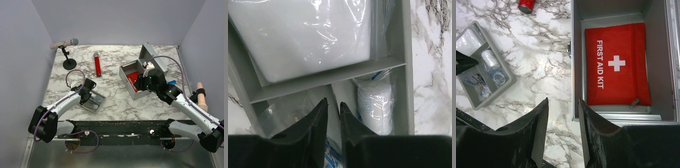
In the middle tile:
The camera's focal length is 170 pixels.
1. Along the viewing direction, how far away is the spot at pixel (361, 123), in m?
Looks like 0.095 metres.
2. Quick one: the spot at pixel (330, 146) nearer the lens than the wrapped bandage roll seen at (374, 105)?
no
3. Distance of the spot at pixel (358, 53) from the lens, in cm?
Roughly 13.6 centimetres from the viewpoint.
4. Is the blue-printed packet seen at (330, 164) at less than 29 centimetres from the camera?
yes
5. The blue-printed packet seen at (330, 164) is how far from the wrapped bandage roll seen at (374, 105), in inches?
Close to 3.1 inches.
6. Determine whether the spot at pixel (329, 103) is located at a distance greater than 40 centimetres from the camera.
no
